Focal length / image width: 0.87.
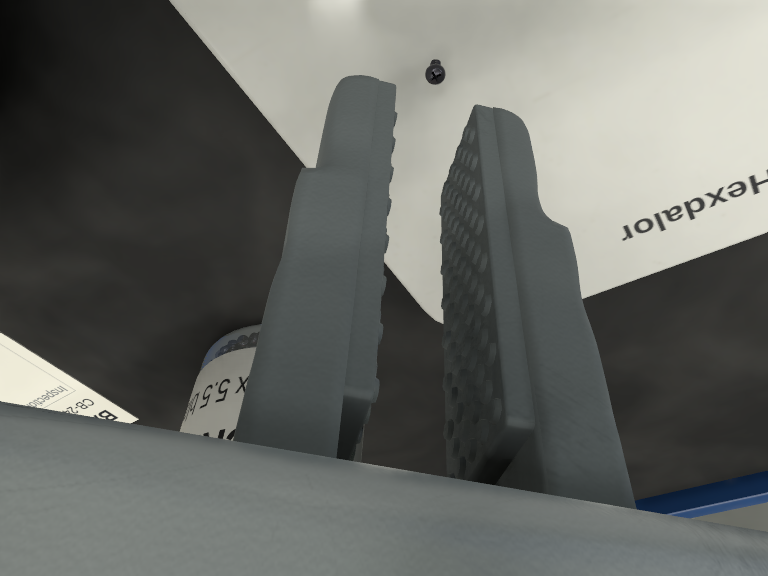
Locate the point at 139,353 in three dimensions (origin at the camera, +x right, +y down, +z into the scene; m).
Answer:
(-0.097, 0.026, 0.268)

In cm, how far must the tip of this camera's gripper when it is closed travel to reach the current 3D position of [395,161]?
3.7

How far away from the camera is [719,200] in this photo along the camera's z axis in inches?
7.08

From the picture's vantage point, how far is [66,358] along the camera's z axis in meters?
0.27

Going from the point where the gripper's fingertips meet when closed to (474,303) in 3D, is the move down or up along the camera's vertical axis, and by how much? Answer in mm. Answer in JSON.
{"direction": "down", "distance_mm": 41}

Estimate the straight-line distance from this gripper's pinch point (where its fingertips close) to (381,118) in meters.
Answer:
0.03

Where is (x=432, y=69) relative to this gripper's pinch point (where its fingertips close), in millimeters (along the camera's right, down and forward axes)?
(3, -10, 11)

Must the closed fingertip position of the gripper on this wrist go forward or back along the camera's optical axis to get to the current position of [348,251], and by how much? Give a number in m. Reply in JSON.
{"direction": "back", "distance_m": 0.056}

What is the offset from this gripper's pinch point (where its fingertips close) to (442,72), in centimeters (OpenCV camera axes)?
(0.6, -1.0, 1.1)

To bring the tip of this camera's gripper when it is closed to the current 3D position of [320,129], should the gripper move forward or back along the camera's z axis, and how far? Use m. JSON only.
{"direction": "forward", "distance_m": 0.031}

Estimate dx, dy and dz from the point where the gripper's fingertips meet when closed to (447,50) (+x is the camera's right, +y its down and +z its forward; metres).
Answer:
(0.007, -0.016, 0.015)

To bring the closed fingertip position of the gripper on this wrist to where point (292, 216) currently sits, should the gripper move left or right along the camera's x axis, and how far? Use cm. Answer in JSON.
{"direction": "left", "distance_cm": 2.0}

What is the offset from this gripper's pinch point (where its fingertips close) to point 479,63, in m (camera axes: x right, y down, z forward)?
(0.015, -0.014, 0.017)

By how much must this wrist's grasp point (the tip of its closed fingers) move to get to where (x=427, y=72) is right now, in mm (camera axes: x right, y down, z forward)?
(2, -10, 11)

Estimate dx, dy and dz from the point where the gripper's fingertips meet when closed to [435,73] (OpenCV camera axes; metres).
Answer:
(0.004, -0.009, 0.011)

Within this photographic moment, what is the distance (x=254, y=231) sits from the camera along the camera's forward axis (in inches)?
8.67

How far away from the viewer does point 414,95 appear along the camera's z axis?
0.538ft
